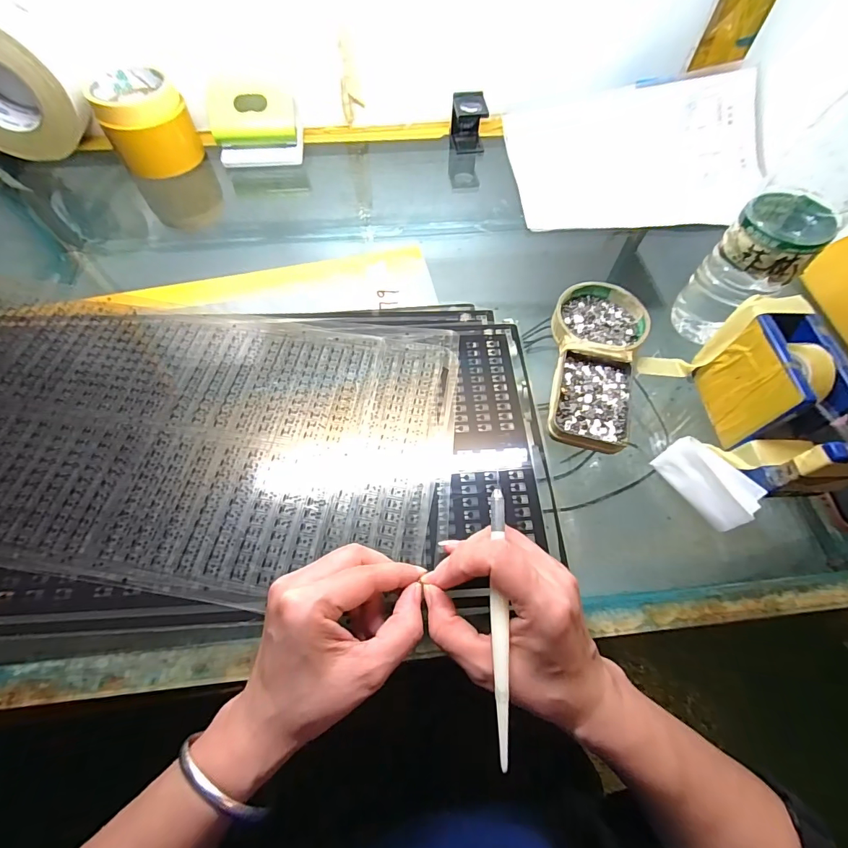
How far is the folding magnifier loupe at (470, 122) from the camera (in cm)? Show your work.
Edges: (471, 91), (465, 153)
Actual size across the line of sight: about 8.0 cm
Apparent size = sqrt((471 - 465)^2 + (153 - 91)^2) = 62 px
Focal length: about 410 px
Depth = focal length * actual size / apparent size = 410 * 8.0 / 62 = 52.9 cm
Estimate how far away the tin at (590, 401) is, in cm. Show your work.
Edges: (586, 351), (586, 449)
Actual size across the line of sight: about 8.3 cm
Apparent size = 449 - 351 = 98 px
Depth = focal length * actual size / apparent size = 410 * 8.3 / 98 = 34.7 cm
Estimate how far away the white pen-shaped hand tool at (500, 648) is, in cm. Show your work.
Edges: (502, 491), (500, 766)
Actual size across the line of sight: about 15.0 cm
Apparent size = sqrt((502 - 500)^2 + (766 - 491)^2) = 275 px
Depth = focal length * actual size / apparent size = 410 * 15.0 / 275 = 22.4 cm
